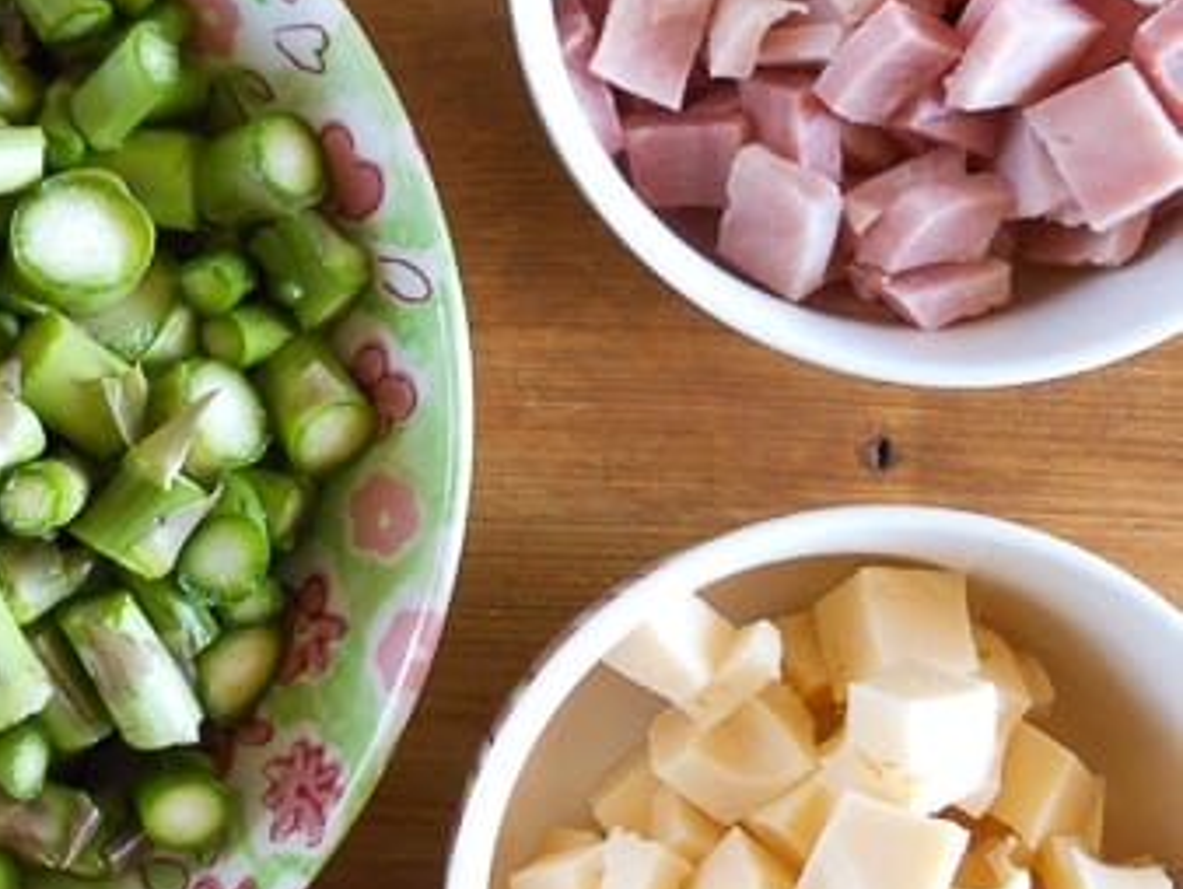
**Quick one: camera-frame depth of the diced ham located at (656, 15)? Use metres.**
0.49 meters.

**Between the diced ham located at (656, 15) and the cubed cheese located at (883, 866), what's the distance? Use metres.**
0.11 meters.

